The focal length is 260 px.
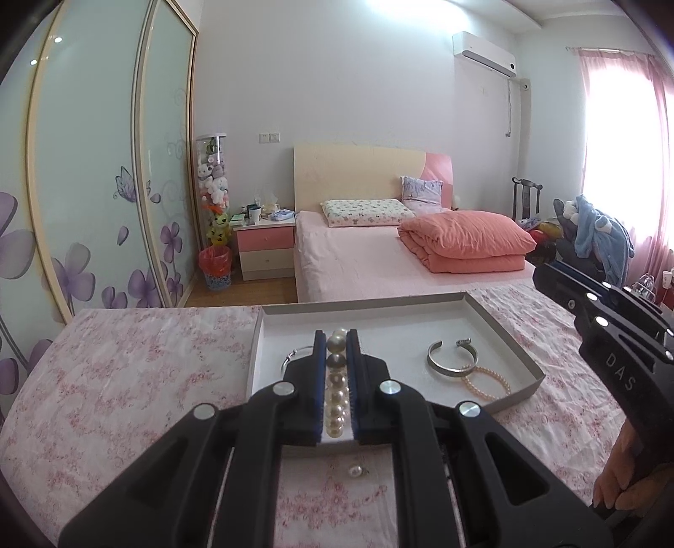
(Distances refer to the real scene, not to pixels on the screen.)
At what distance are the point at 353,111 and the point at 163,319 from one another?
219.6 cm

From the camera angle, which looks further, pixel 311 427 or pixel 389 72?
pixel 389 72

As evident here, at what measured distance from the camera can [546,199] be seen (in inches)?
80.67

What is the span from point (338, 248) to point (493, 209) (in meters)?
2.256

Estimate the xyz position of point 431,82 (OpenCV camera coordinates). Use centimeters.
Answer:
(92.8, -185.9, 186.5)

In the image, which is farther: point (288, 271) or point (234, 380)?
point (288, 271)

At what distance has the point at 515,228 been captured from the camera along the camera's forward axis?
120.0cm

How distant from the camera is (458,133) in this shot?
213.7cm

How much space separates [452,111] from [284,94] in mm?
1624

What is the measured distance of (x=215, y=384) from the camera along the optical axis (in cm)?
26.0

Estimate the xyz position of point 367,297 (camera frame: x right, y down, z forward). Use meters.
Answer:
(0.127, 0.089, 1.027)

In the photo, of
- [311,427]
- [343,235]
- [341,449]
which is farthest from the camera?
[343,235]

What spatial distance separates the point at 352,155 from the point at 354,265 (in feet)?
4.006

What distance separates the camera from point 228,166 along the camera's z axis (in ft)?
6.309

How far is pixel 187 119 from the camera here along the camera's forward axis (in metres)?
1.587

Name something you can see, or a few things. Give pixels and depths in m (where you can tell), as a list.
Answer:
- shallow white tray (501,337): 0.303 m
- silver cuff (451,358): 0.302 m
- pink floral cloth (127,380): 0.235 m
- pink pearl bracelet (487,382)
- folded pink quilt (464,240): 1.141 m
- white pearl strand (337,396)

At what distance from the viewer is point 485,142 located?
2214 mm

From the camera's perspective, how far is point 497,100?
6.561ft
